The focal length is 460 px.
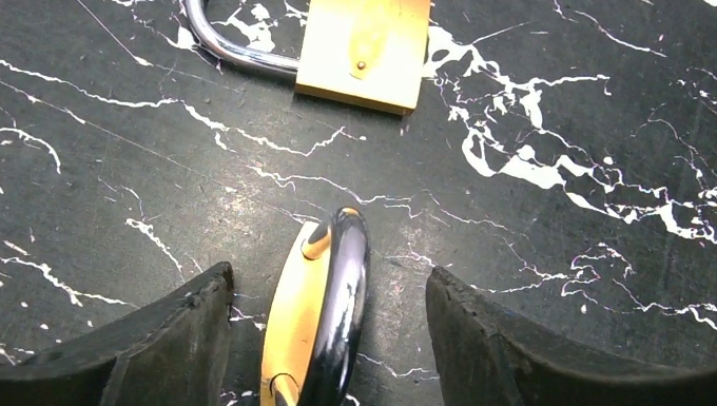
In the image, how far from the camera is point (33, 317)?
6.00 inches

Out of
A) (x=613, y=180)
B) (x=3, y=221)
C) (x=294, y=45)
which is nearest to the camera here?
(x=3, y=221)

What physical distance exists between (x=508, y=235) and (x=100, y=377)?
0.174 metres

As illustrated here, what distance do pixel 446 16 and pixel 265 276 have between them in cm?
14.6

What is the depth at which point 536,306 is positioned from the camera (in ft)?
0.649

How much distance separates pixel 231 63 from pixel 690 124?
0.227 meters

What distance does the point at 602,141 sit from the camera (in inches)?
8.81

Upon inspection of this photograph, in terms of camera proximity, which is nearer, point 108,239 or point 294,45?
point 108,239

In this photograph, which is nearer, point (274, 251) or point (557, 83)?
point (274, 251)

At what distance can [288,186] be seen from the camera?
0.603 ft

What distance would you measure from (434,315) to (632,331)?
125mm

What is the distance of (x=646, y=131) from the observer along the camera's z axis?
0.759ft

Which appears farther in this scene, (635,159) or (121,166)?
(635,159)

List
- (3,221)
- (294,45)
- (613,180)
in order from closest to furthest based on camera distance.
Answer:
1. (3,221)
2. (294,45)
3. (613,180)

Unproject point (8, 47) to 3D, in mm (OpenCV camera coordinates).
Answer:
(-135, -60, 170)

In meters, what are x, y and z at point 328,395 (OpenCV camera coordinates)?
(-0.005, 0.029, 0.067)

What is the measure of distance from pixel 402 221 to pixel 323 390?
12.9 centimetres

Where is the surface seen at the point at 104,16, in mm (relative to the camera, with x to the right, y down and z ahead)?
(-103, -76, 181)

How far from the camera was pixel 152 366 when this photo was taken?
0.078m

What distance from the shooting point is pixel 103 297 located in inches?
6.27

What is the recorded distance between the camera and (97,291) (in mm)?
159

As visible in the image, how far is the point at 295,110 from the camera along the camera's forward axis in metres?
0.191

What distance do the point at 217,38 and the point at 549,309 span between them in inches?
7.07
